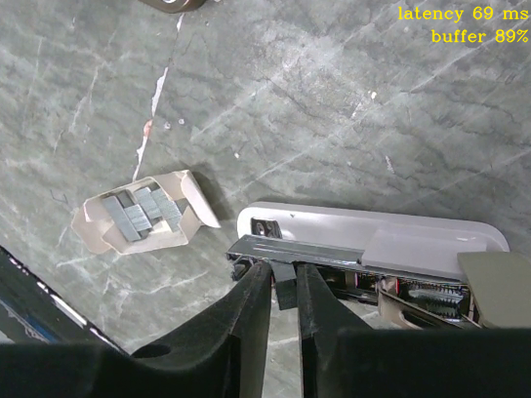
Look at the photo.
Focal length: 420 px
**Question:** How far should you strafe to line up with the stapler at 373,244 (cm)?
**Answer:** right by 3.0

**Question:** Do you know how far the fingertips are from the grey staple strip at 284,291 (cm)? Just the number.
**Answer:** 0.8

